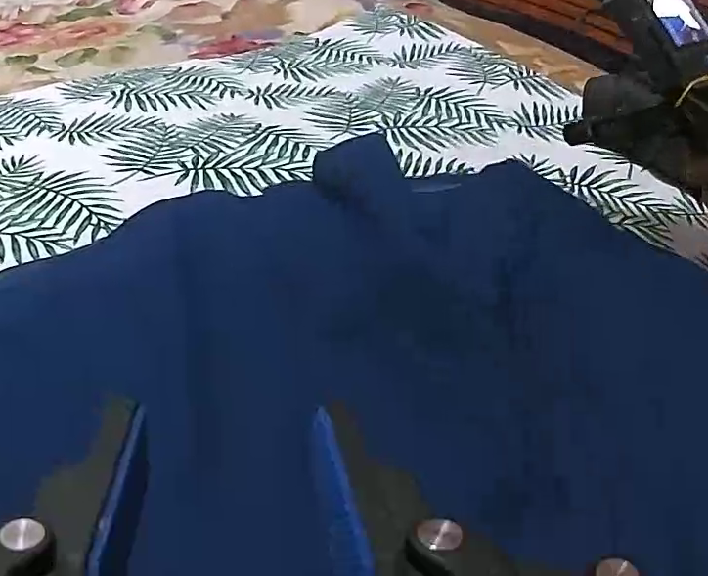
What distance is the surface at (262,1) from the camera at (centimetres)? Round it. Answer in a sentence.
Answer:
The surface at (262,1) sits 91 centimetres from the camera.
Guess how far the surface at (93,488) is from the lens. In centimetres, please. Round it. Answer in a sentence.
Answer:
In this image, the depth of the surface at (93,488) is roughly 8 centimetres.
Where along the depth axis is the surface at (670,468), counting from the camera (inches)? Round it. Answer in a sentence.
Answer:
Seen from the camera, the surface at (670,468) lies at a depth of 10 inches.
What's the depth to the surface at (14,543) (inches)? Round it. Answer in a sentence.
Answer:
The depth of the surface at (14,543) is 3 inches.
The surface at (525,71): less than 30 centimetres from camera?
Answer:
No
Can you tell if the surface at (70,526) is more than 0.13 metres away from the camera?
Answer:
No
